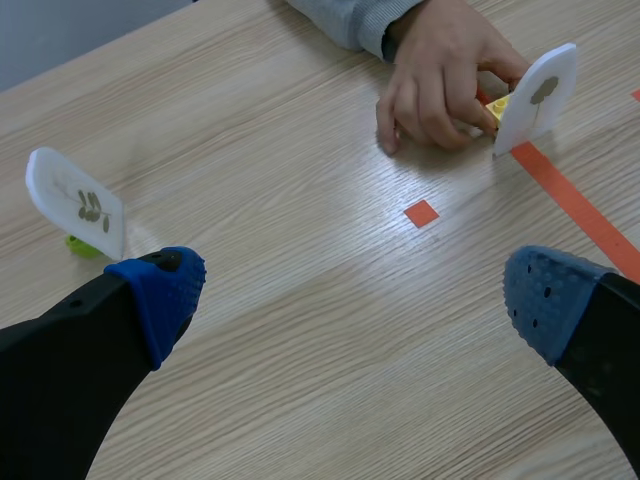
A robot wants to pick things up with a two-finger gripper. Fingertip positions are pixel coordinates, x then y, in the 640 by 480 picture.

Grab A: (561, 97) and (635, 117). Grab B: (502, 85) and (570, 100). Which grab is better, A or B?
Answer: B

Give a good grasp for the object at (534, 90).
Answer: [[482, 113], [597, 66]]

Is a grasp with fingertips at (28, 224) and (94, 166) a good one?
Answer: Yes

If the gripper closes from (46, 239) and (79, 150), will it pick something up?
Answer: Yes

